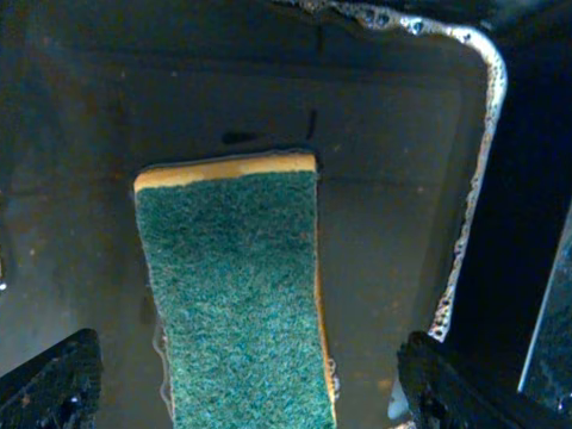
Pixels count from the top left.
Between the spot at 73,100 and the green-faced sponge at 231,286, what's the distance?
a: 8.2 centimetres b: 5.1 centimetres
a
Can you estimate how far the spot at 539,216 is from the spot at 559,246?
1.1 centimetres
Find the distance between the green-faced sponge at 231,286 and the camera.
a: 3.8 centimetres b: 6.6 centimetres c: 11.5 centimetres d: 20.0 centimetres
c
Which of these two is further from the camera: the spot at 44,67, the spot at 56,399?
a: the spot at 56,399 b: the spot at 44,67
b
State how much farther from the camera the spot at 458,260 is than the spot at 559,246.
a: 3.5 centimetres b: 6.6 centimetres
a
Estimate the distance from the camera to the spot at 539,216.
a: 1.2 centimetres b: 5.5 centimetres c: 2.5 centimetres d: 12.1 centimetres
d
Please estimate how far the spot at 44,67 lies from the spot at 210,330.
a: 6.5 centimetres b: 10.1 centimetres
b
